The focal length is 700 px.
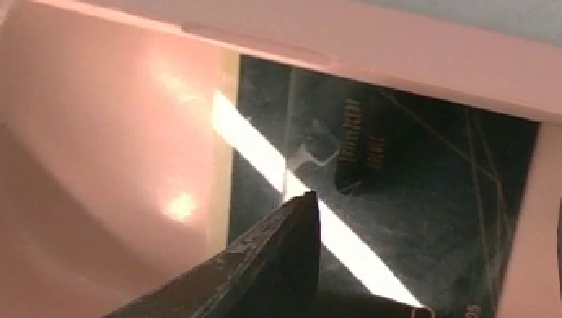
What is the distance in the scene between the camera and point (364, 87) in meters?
0.149

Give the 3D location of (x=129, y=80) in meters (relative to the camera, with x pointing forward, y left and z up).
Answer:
(0.176, 0.034, 0.018)

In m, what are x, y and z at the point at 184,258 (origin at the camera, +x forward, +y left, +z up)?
(0.192, 0.023, -0.025)

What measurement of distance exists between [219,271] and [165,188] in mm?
83

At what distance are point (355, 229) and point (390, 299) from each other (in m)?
0.020

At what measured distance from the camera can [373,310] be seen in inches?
6.81

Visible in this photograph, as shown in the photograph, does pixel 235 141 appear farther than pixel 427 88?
Yes

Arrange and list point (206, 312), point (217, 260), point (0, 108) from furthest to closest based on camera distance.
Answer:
point (0, 108)
point (217, 260)
point (206, 312)

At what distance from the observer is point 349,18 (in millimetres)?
133

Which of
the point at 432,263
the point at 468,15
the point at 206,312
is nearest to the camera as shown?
the point at 206,312

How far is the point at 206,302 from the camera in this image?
0.094 m

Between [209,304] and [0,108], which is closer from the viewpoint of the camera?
[209,304]

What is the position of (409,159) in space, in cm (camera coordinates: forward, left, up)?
(15.2, -2.8, 0.0)

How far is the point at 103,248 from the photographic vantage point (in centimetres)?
20.0

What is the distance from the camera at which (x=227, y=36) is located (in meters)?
0.115

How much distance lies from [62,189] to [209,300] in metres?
0.113

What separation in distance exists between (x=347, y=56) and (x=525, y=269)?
0.074m

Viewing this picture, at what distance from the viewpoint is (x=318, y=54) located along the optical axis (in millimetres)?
111

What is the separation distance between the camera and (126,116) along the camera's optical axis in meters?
0.181

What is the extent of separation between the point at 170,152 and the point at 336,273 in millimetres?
50

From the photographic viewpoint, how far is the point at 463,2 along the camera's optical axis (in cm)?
13.9

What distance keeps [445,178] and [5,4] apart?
0.108 metres

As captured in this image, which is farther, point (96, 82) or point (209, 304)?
point (96, 82)
